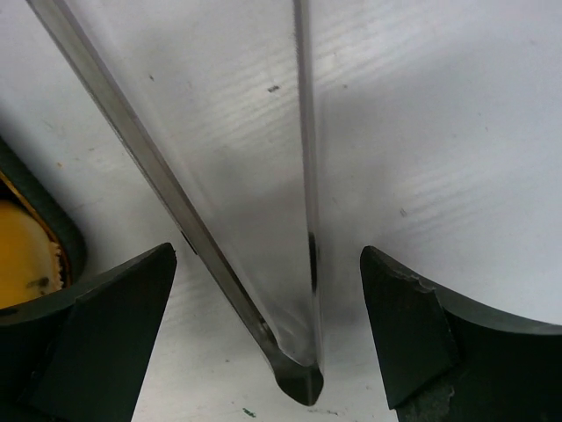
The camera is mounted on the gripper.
Prompt: how much further back is point x=291, y=293 compared to the white table at x=457, y=133
A rough figure will do.
Response: By about 29 mm.

Prompt: How far off is point x=330, y=348 from whoever took this picture? A rough figure will do.
Response: That's 169 mm.

Prompt: is the camera less than 300 mm away from point x=367, y=287
Yes or no?
Response: yes

Prompt: Point x=323, y=17 vs point x=371, y=383, which is nearer the lens?
Response: Going with point x=323, y=17.

